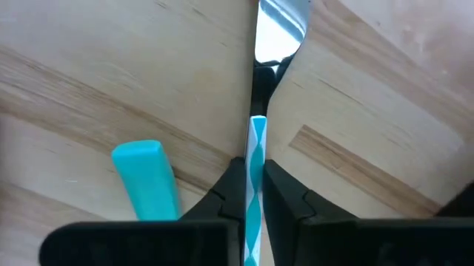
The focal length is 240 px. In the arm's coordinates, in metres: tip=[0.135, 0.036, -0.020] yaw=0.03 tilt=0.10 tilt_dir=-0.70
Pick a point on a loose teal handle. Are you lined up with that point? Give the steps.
Loose teal handle: at (148, 181)
Going straight down, the gripper lands at: (259, 173)
Gap right in the image ≈ -0.045 m
Gap up in the image ≈ 0.007 m (measured in the arm's xy plane; from this camera angle, the point appears below the landing spot)
Image right, in the arm's axes = (cos(yaw), sin(yaw)) = (cos(0.03), sin(0.03)) = (1.000, 0.030)
Image up, in the arm's axes = (-sin(yaw), cos(yaw)) = (-0.030, 1.000)
Move = gap right × image right + gap up × image up = -0.045 × (1.000, 0.030) + 0.007 × (-0.030, 1.000) = (-0.045, 0.006) m
Goal = tip + move = (0.135, 0.036) + (-0.045, 0.006) = (0.090, 0.042) m
Distance to move = √((-0.045)² + 0.006²) = 0.045 m
Lined up (within 0.02 m)? 0.045 ≥ 0.02, so no
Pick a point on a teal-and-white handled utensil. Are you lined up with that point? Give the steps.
Teal-and-white handled utensil: at (256, 148)
Going straight down, the gripper lands at: (259, 173)
Gap right in the image ≈ -0.003 m
Gap up in the image ≈ 0.017 m
Image right, in the arm's axes = (cos(yaw), sin(yaw)) = (cos(0.03), sin(0.03)) = (1.000, 0.030)
Image up, in the arm's axes = (-sin(yaw), cos(yaw)) = (-0.030, 1.000)
Move = gap right × image right + gap up × image up = -0.003 × (1.000, 0.030) + 0.017 × (-0.030, 1.000) = (-0.004, 0.017) m
Goal = tip + move = (0.135, 0.036) + (-0.004, 0.017) = (0.131, 0.053) m
Distance to move = √((-0.004)² + 0.017²) = 0.017 m
Lined up (within 0.02 m)? 0.017 < 0.02, so yes
